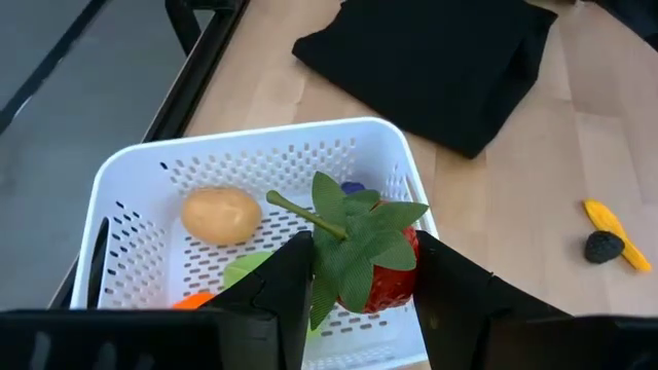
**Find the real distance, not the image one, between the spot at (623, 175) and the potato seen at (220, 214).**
14.3 inches.

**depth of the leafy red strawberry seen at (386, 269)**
3.4 inches.

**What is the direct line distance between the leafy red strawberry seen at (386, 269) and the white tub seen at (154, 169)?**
7.7 inches.

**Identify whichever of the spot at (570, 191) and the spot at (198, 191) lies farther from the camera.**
The spot at (570, 191).

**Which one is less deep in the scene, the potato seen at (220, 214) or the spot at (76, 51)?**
The potato seen at (220, 214).

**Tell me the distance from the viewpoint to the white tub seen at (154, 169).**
8.9 inches.

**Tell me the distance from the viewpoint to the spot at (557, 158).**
12.4 inches.

